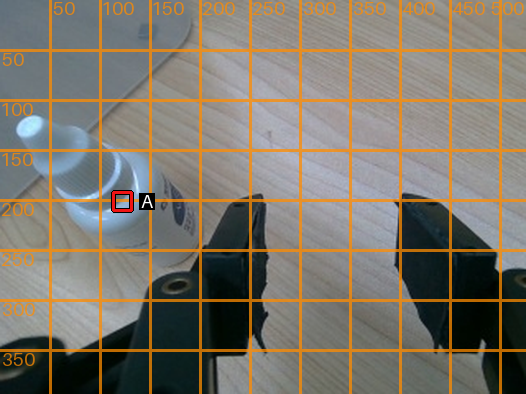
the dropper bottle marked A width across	0.03 m.
